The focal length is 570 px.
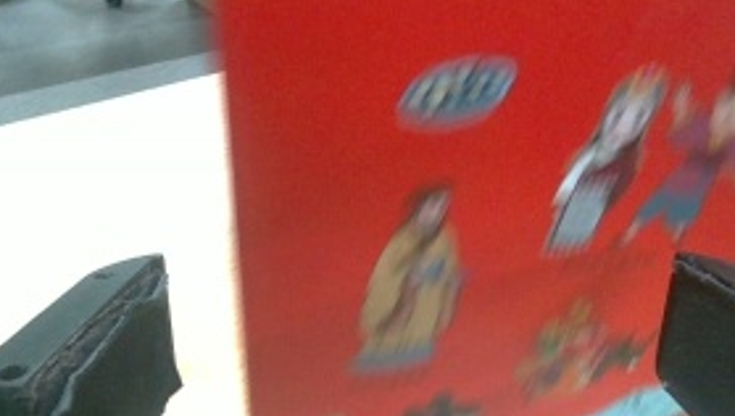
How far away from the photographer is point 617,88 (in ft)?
0.31

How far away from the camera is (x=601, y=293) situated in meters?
0.13

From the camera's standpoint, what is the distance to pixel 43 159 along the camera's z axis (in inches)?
13.85

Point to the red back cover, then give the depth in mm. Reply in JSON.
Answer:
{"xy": [530, 219], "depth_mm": 108}

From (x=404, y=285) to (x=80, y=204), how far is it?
0.901 ft

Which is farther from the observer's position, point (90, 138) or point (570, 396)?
point (90, 138)

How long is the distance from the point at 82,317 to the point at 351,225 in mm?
45

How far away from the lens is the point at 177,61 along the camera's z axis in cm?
171.8

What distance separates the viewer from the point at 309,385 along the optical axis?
122 millimetres

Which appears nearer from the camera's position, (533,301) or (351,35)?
(351,35)

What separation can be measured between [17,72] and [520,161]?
1.79m

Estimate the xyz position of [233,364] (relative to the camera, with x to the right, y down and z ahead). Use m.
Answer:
(-0.061, 0.072, 0.255)

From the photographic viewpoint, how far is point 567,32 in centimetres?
8.8

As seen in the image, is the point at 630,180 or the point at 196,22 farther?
the point at 196,22

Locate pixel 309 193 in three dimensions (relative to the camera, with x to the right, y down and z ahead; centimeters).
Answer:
(-0.9, -0.2, 9.3)

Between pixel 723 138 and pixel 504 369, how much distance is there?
2.64 inches

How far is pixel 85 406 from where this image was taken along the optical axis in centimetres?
6.4

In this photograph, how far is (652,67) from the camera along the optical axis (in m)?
0.10
